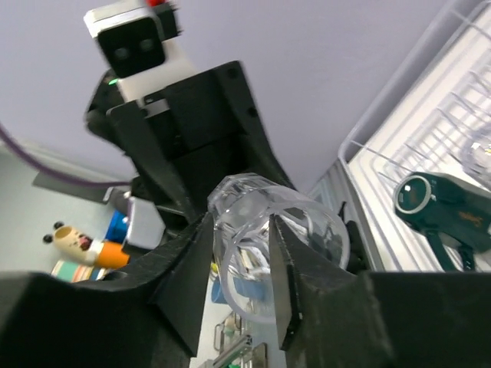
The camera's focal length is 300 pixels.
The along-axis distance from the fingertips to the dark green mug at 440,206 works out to 10.8 cm.
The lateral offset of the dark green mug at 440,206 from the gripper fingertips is 21.0 cm right.
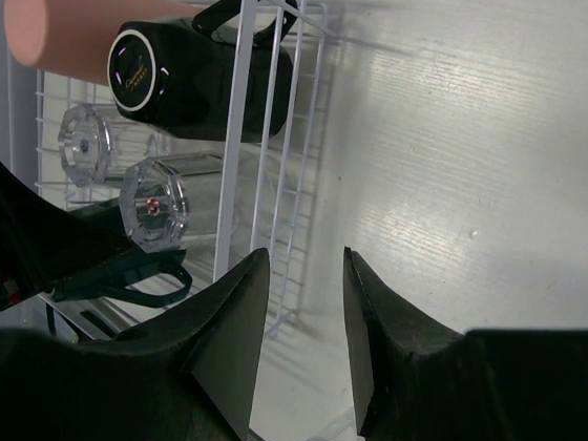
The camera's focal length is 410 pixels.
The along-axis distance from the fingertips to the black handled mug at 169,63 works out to 13.1 cm.
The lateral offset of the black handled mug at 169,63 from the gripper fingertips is 8.1 cm left.
